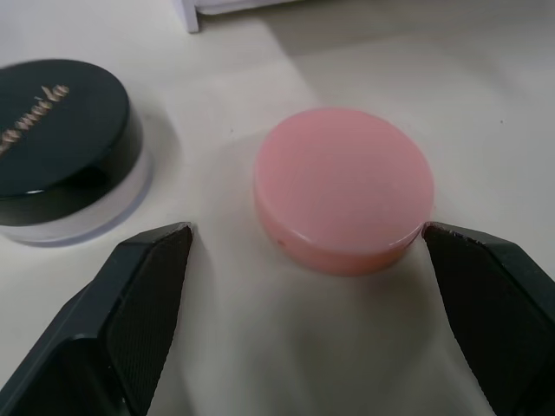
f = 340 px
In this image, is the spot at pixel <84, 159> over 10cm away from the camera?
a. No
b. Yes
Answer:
a
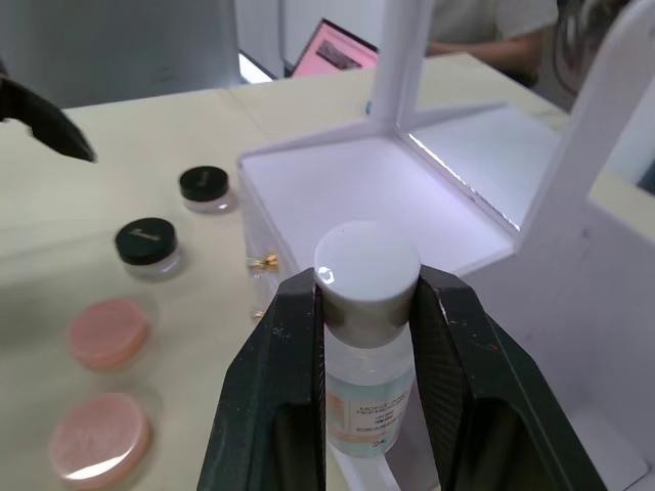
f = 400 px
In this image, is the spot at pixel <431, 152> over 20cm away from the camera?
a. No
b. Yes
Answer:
b
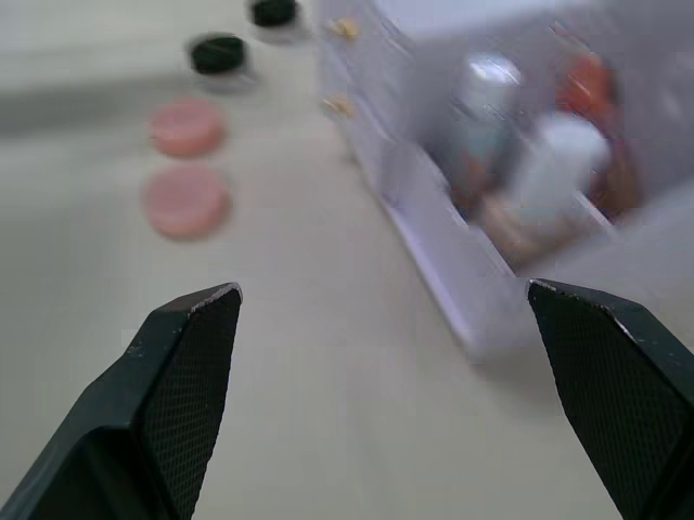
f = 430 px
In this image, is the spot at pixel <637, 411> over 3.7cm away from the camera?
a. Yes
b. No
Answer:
a
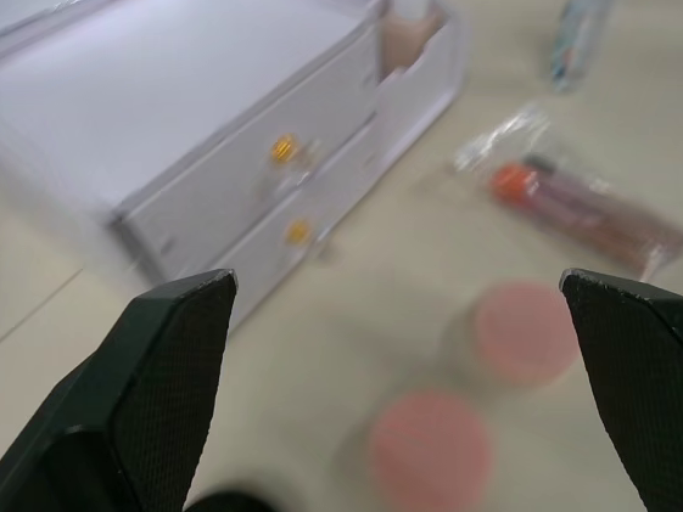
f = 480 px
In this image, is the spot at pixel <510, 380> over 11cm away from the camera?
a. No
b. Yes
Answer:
b
